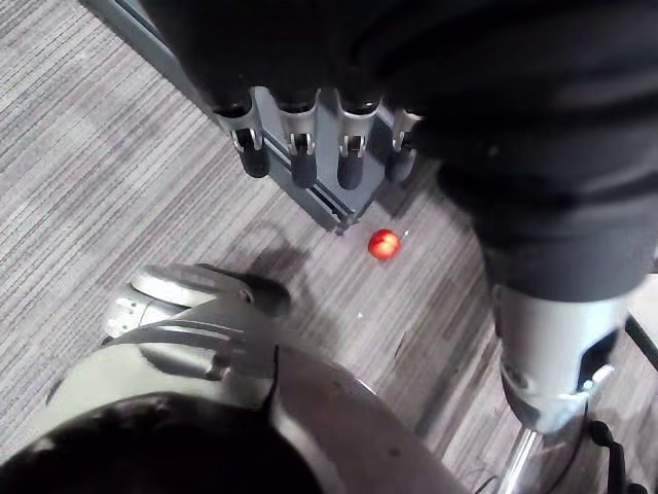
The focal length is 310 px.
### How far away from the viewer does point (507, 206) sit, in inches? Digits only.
2.5

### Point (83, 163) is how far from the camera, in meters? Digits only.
0.498

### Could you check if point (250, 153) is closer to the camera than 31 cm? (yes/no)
yes

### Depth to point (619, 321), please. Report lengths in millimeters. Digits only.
73

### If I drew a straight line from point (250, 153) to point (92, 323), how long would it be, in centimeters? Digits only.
52.5

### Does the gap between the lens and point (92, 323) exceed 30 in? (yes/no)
no

